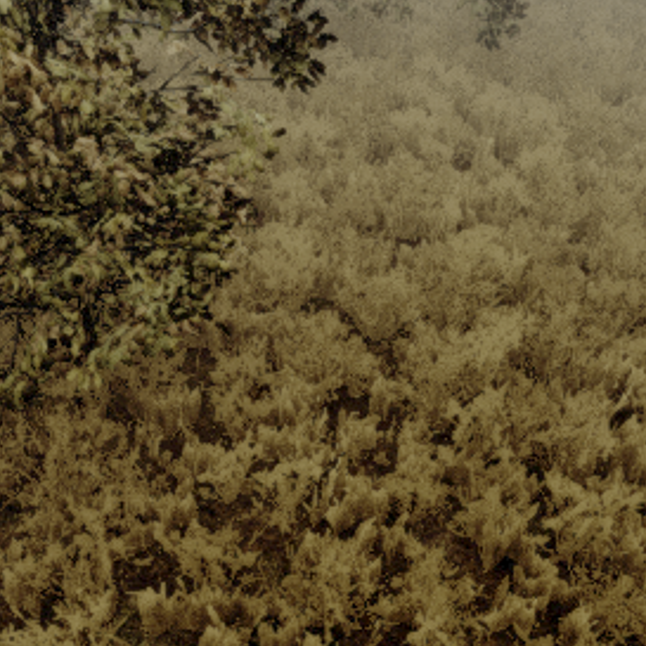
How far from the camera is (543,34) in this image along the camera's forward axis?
12.3m

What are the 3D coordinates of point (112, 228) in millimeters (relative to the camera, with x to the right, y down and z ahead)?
(-890, -379, 3432)

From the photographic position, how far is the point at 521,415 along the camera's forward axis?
4.93 metres

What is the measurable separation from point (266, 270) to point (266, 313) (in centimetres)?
45

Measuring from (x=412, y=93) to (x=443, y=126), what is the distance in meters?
1.39

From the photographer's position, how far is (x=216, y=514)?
4.65 m

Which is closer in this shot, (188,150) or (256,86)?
(188,150)

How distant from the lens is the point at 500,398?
4.82 meters

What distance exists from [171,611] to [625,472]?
3.25 metres

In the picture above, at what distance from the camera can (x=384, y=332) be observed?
20.2 ft

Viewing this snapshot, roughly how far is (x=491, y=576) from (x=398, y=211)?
4.08 meters

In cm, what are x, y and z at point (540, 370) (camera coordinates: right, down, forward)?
(179, 41, 605)

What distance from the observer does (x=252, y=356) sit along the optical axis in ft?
17.4

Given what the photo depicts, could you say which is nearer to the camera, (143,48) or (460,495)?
(460,495)

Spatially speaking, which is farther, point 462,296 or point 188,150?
point 462,296

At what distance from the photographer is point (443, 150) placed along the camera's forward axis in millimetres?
8460

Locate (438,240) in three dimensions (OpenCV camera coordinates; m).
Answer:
(1.15, -0.76, 7.48)

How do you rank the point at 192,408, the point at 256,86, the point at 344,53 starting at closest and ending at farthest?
the point at 192,408
the point at 256,86
the point at 344,53

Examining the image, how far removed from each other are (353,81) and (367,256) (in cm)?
409

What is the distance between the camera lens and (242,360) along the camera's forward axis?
5587 mm

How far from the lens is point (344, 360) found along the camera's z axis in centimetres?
553

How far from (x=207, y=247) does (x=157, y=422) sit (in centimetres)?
190

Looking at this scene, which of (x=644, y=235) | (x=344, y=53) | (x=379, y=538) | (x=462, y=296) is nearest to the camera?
(x=379, y=538)
